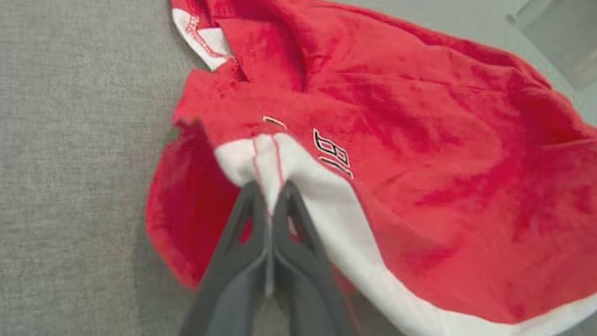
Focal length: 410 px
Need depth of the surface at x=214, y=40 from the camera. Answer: 229 mm
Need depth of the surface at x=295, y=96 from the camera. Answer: 221 mm
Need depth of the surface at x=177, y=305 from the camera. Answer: 150 mm
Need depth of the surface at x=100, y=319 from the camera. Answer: 133 mm
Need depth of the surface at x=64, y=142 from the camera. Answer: 156 mm
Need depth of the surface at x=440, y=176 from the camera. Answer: 243 mm
